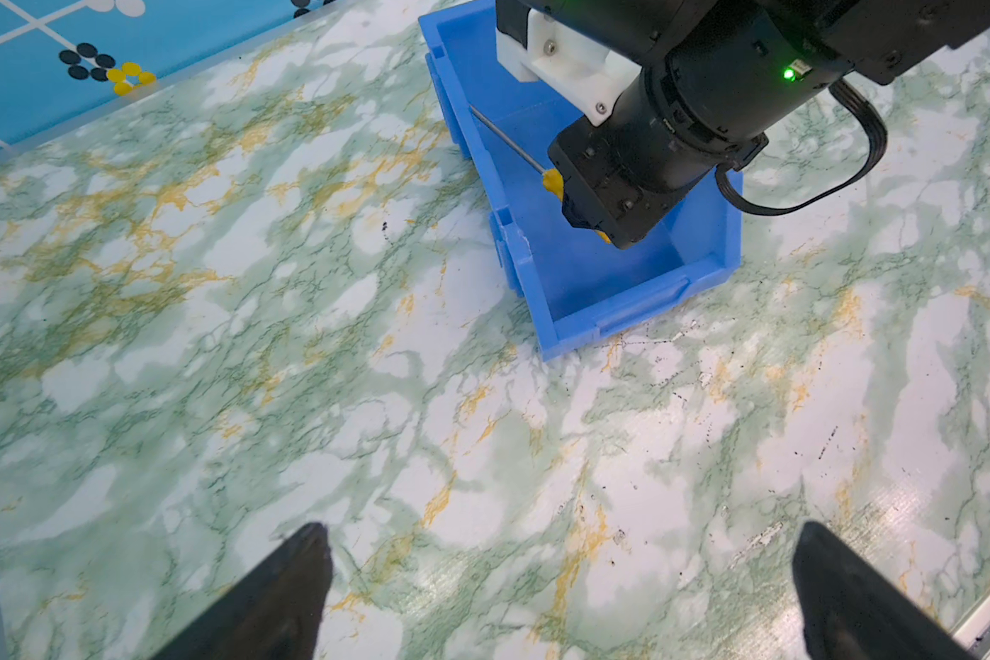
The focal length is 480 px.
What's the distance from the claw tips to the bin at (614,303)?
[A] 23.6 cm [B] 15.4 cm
A

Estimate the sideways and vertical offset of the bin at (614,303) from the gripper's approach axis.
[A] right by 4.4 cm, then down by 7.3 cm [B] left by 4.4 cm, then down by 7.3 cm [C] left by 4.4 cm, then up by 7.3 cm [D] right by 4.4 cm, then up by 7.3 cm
A

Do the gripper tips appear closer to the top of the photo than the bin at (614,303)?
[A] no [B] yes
A

